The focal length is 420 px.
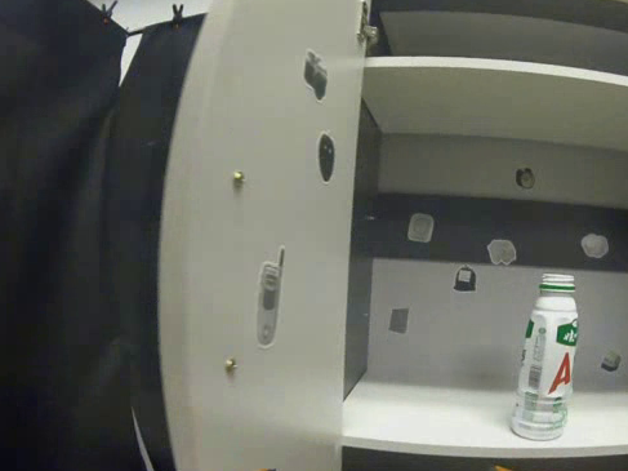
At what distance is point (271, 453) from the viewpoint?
0.225m

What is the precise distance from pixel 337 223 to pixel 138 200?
2.717 feet

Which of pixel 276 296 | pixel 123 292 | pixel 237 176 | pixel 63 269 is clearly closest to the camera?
pixel 237 176

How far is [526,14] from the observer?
455 millimetres

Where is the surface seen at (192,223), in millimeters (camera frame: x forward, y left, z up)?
(166, 50, 6)

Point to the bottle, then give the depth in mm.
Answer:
(547, 359), 347 mm

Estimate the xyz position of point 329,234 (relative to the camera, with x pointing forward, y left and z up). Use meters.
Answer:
(0.338, -0.012, 0.001)

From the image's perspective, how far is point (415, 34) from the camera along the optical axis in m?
0.581

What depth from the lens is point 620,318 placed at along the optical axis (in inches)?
21.05

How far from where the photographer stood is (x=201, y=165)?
17.0cm

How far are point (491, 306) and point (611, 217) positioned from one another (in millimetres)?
274

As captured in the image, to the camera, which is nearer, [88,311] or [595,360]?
[595,360]

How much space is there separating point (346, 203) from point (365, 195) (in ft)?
0.562

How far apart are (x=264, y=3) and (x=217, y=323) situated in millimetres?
196

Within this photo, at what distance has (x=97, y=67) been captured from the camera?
0.968 metres

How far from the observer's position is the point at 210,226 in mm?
178

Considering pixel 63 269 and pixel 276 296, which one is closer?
pixel 276 296

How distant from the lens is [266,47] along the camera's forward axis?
0.694 feet
